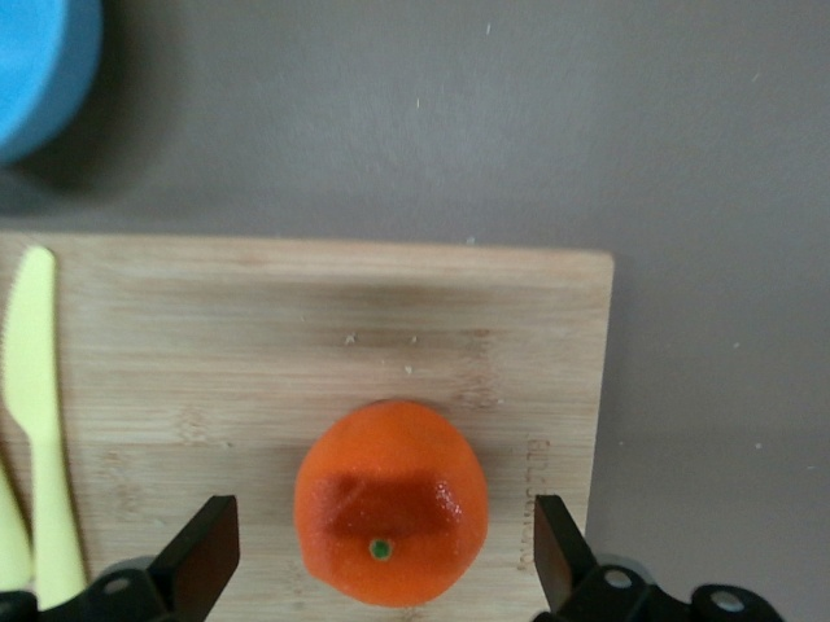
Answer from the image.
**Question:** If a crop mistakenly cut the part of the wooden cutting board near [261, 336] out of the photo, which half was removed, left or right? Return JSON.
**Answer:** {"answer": "left"}

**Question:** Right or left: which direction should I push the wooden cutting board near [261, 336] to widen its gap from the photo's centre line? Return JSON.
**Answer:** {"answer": "left"}

